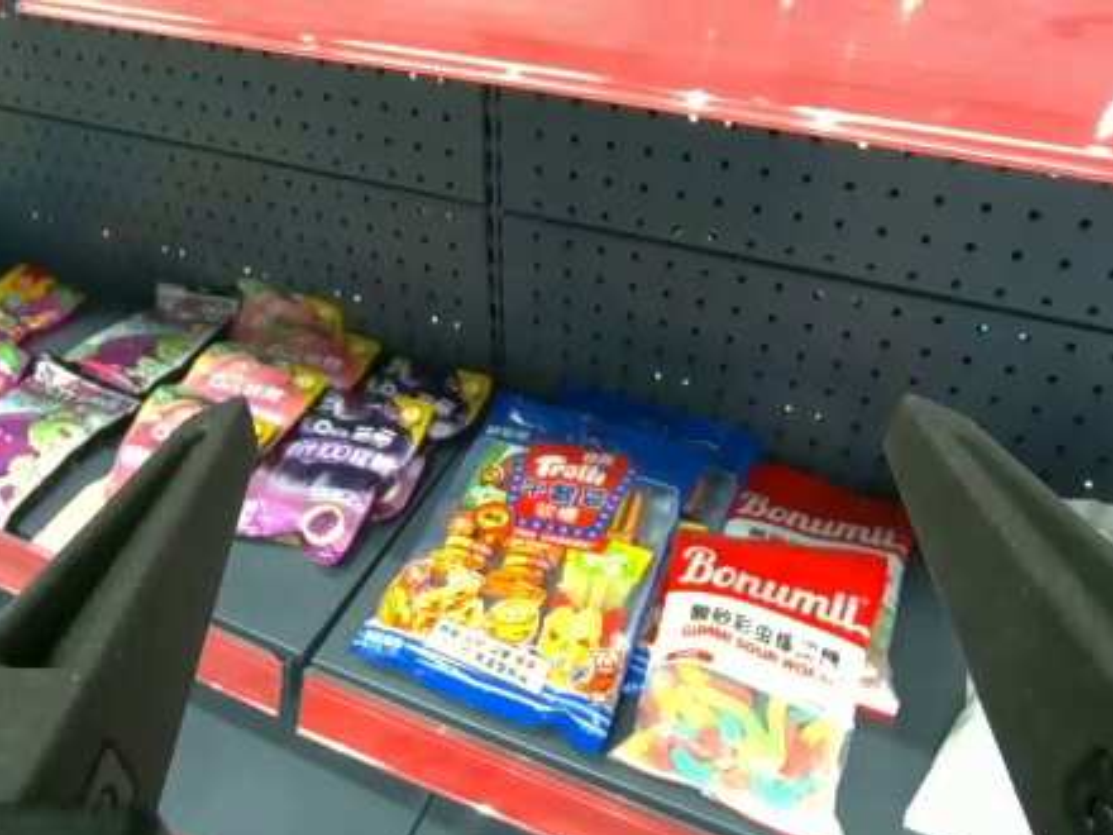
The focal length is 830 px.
[request] Determine whether the bright gummy bag seen at [557, 570] is wider than 4 inches. Return a boolean.
[reply] true
[request] Using depth, how far is the red-and-white bag seen at [772, 661] from the bright gummy bag seen at [557, 570]? I need it in inches.
[reply] 5.4 inches
